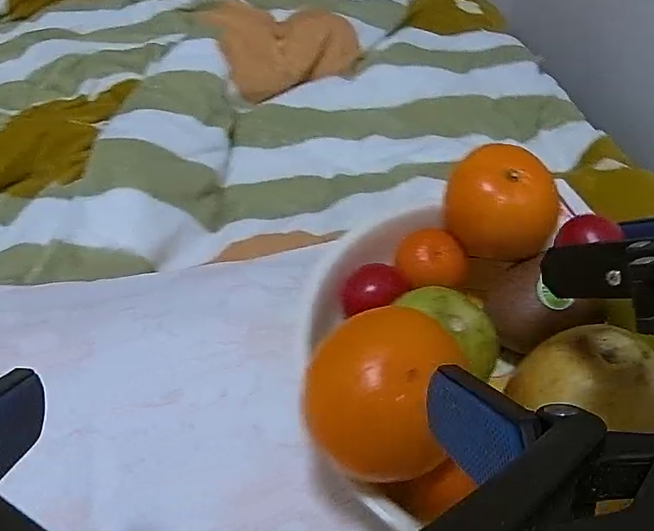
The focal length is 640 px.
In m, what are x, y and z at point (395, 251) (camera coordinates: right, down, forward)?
(0.033, -0.007, 0.310)

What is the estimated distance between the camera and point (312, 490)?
249 mm

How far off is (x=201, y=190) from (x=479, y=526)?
57.2cm

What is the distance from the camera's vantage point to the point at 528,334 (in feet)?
0.92

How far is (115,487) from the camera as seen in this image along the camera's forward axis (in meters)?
0.24

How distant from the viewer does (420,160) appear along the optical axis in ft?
2.32

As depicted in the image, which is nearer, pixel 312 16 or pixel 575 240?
pixel 575 240

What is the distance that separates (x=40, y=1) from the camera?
35.08 inches

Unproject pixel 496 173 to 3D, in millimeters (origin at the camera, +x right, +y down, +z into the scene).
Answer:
(79, -41, 290)

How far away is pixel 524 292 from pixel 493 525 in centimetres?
22.2

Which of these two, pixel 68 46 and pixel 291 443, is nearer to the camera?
pixel 291 443

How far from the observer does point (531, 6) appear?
1.11 meters

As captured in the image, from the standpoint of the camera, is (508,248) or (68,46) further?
(68,46)

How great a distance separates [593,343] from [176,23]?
0.76 m

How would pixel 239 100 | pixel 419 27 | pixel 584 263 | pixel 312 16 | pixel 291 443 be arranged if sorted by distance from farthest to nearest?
pixel 419 27, pixel 312 16, pixel 239 100, pixel 291 443, pixel 584 263

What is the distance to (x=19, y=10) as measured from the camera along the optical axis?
86.3 centimetres

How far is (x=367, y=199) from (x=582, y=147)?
0.978ft

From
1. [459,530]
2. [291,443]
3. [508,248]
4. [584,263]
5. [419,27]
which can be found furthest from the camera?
[419,27]

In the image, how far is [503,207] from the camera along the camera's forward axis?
0.29m

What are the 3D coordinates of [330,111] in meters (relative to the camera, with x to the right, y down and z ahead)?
(0.006, -0.187, 0.773)

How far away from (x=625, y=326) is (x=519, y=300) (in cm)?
5.1

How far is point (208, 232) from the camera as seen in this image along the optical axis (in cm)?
60.2

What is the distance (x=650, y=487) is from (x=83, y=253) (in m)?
0.50
